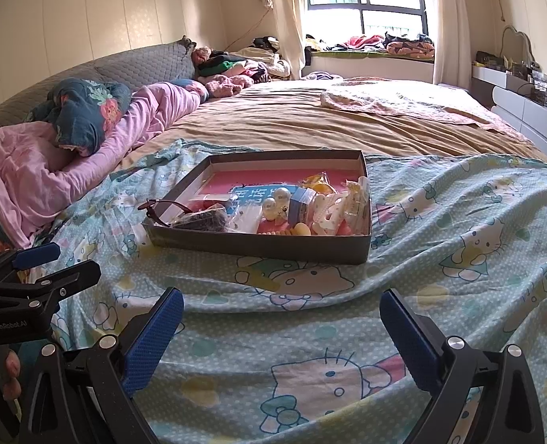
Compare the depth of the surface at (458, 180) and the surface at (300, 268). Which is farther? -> surface at (458, 180)
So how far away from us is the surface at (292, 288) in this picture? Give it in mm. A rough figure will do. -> 242
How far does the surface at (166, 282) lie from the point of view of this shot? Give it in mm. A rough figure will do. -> 264
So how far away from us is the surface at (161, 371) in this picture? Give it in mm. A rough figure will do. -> 172
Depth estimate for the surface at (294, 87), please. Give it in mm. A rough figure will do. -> 1308
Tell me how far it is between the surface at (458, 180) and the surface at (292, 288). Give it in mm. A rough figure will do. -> 333
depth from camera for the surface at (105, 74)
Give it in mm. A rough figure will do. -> 1132
